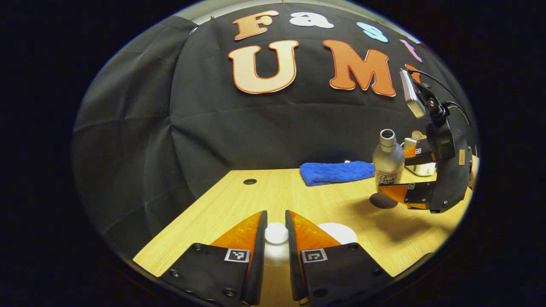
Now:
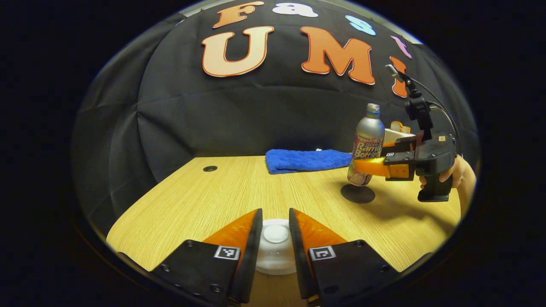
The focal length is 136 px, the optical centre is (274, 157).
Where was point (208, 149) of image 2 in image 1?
[245, 163]
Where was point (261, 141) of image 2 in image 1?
[295, 155]
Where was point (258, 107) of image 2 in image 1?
[292, 123]
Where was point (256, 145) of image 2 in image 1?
[291, 158]
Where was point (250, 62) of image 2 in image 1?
[282, 79]
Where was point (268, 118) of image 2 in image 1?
[302, 133]
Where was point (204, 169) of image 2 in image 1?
[244, 181]
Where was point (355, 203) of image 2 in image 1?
[380, 210]
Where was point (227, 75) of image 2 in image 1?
[261, 92]
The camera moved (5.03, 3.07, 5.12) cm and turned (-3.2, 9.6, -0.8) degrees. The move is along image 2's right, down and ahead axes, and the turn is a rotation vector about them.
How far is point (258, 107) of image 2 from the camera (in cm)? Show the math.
Same point in image 1: (292, 123)
Lens distortion: too large to triangulate
Estimated depth ≈ 50.5 cm
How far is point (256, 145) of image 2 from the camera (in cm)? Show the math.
Same point in image 1: (291, 158)
Lens distortion: small
Without the rotation = (291, 158) rotated by (3.2, -9.6, 0.8) degrees = (268, 150)
Disparity in x = 268 - 256 = 12 px
Pixels from centre = 268 - 274 = -6 px
Depth = (focal length · move right - pixels from centre · move ahead) / disparity = (136 · 5.03 - (-6) · 5.12) / 12 = (684.08 - (-30.72)) / 12 = 714.8 / 12 = 59.6 cm
